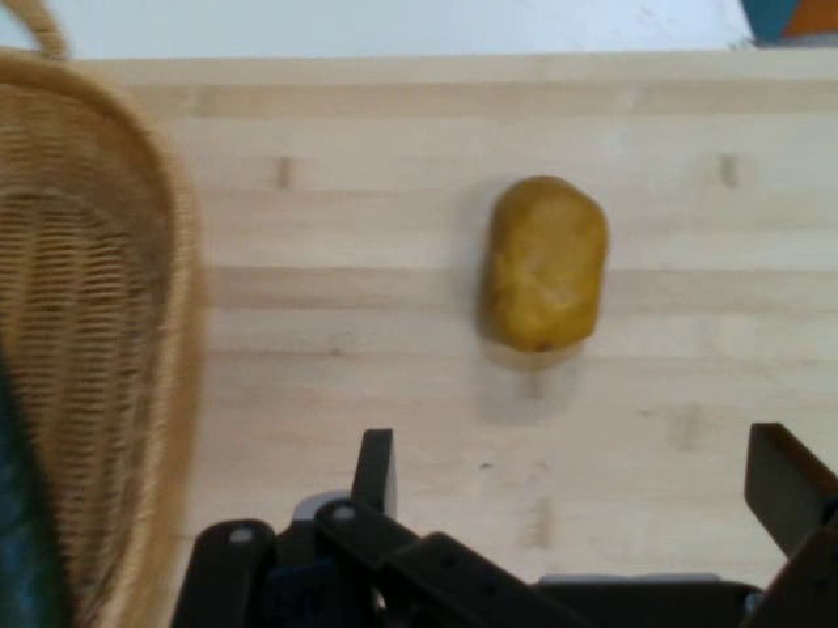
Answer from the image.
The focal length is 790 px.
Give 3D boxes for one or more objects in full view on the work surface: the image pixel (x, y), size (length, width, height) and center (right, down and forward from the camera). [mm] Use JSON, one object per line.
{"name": "yellow potato", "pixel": [550, 241], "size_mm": [87, 54, 54], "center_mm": [63, -21, 396]}

